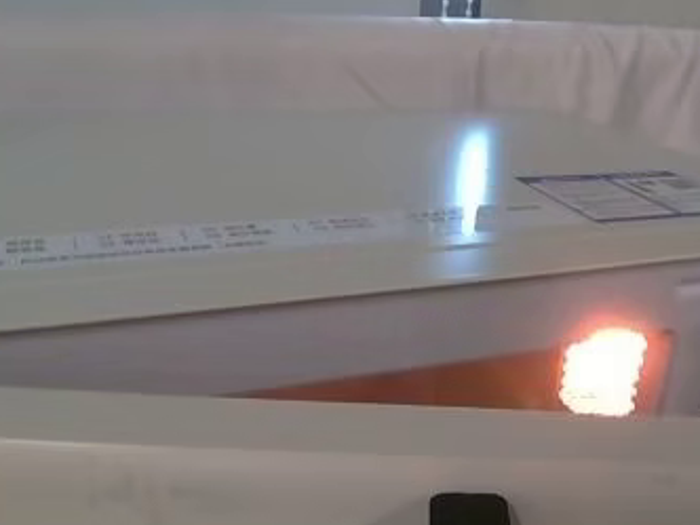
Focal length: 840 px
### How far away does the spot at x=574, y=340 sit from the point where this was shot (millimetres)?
roughly 290 millimetres

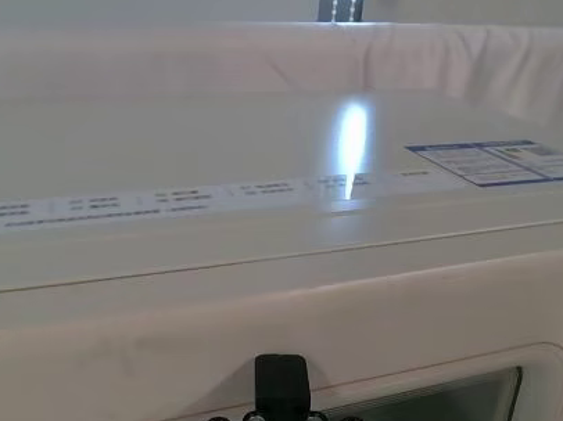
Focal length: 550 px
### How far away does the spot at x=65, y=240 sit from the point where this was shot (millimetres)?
roughly 189 millimetres

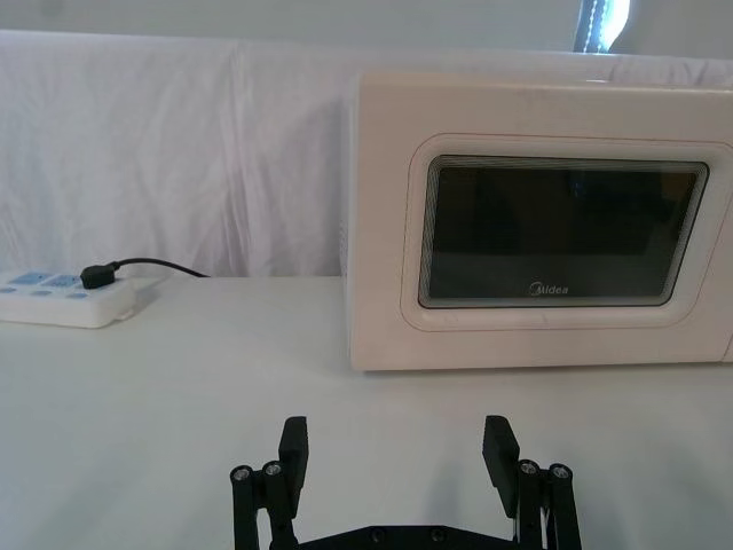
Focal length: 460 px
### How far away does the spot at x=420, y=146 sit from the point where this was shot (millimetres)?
roughly 322 millimetres

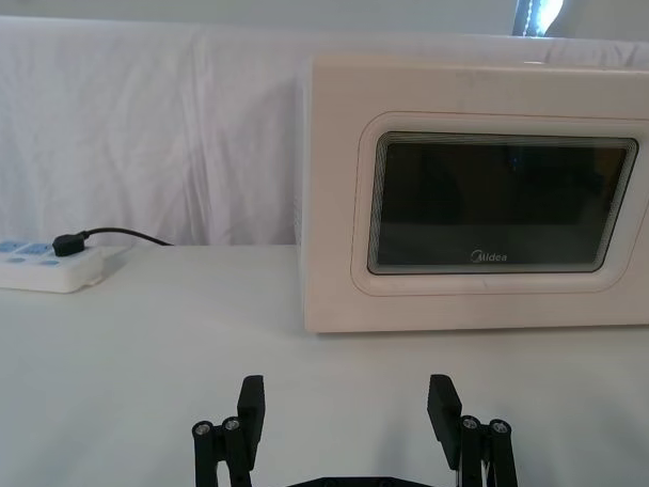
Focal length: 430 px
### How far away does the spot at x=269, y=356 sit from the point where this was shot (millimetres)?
roughly 377 millimetres

